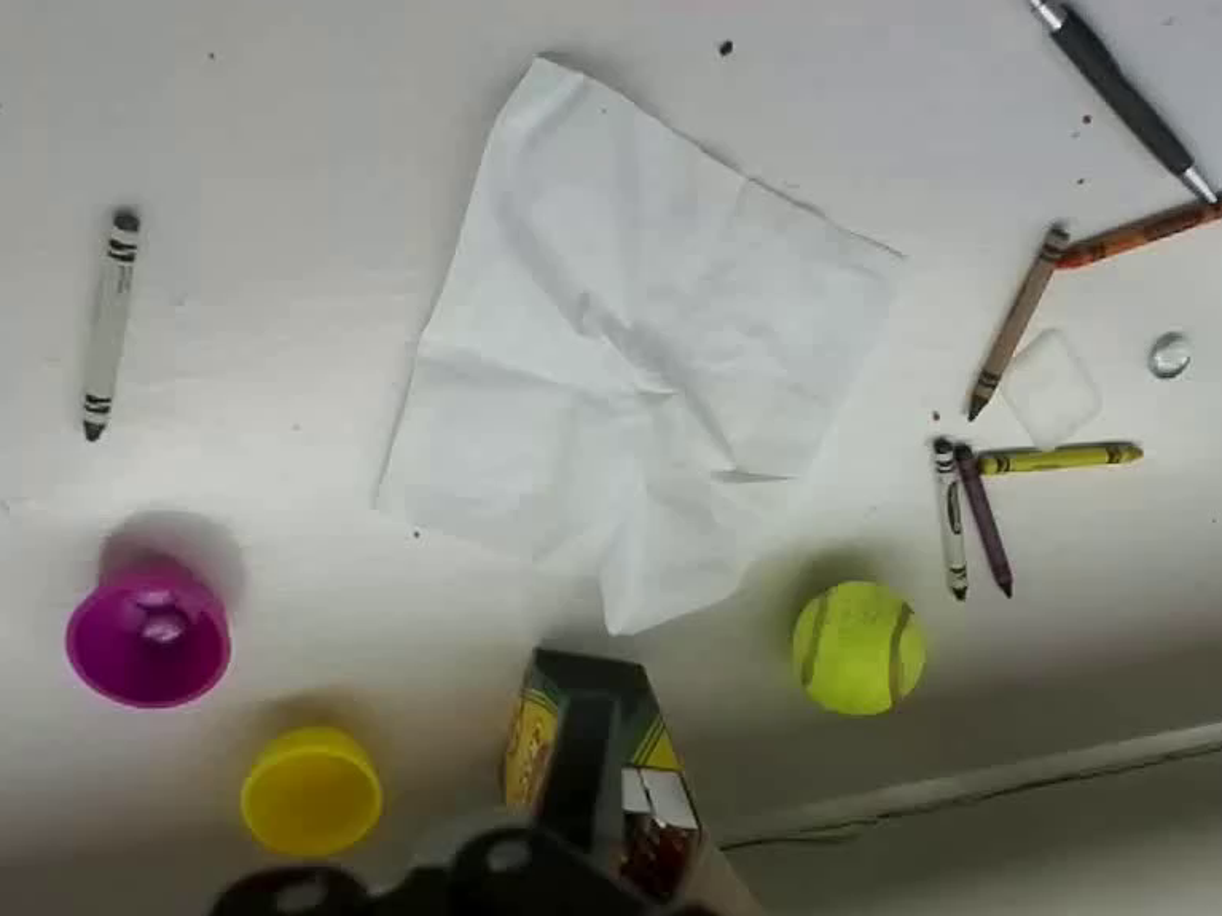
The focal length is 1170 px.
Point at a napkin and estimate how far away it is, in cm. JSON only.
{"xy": [647, 335], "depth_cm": 48.3}
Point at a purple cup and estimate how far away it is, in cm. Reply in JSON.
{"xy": [150, 639], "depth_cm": 48.6}
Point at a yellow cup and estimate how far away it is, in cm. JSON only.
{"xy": [311, 794], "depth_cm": 51.8}
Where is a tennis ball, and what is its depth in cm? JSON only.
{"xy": [861, 647], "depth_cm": 52.3}
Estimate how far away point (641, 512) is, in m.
0.494
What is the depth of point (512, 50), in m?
0.422
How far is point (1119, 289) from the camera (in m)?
0.530
